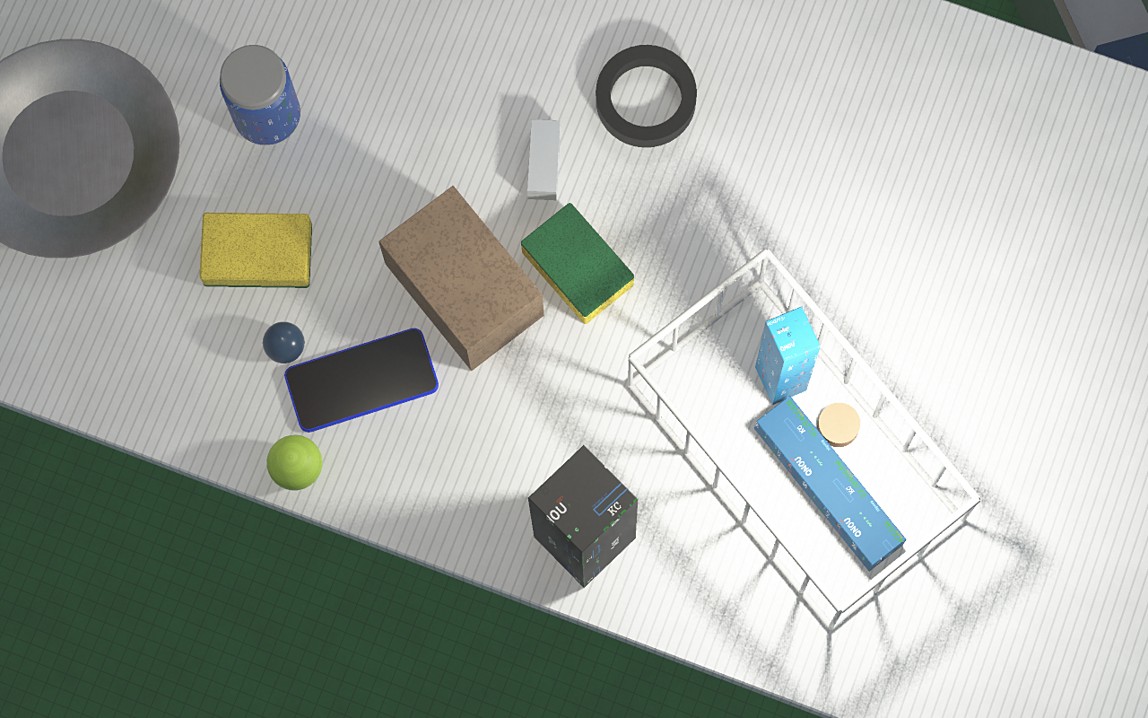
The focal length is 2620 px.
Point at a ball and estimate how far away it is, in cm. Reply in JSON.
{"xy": [294, 462], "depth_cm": 264.9}
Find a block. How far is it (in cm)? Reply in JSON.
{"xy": [543, 160], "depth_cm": 275.1}
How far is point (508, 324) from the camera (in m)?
2.666
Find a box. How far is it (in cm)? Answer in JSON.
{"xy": [787, 354], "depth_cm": 253.3}
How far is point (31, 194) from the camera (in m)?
2.775
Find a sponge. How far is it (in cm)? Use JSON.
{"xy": [256, 249], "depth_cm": 272.9}
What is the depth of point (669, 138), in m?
2.773
